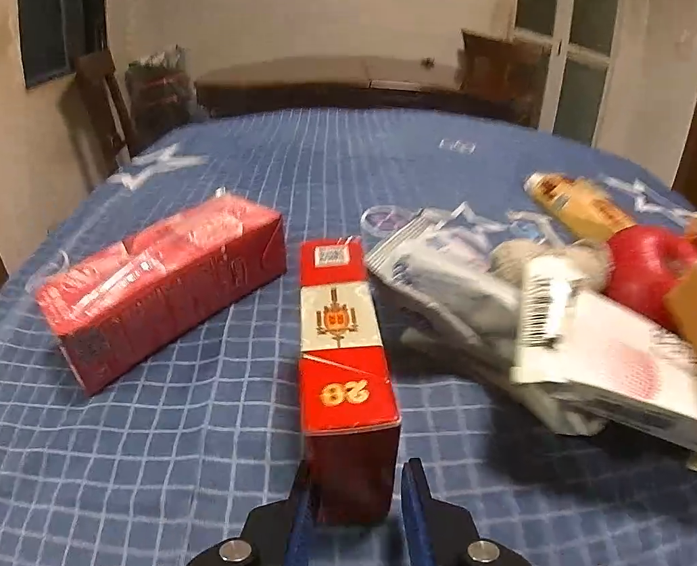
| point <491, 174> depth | 39.7 cm |
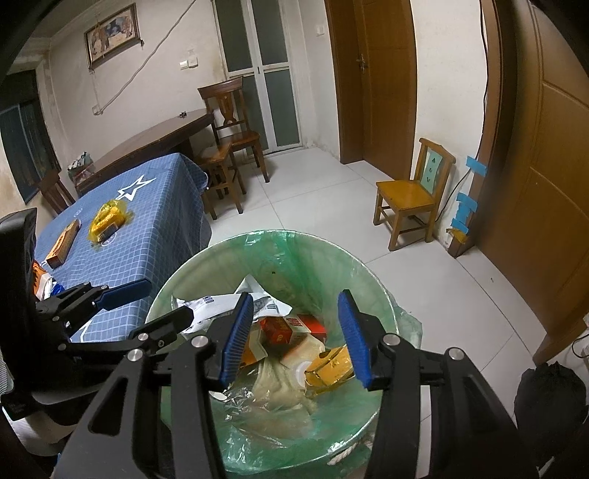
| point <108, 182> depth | 53.3 cm |
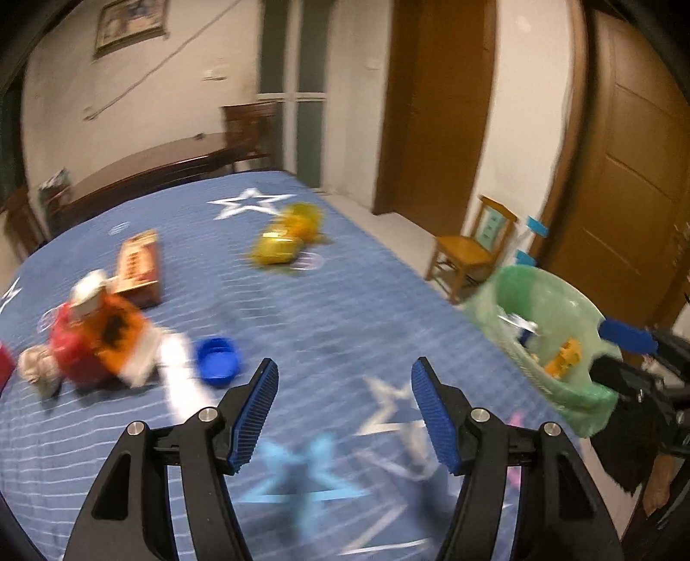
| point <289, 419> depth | 15.0 cm |
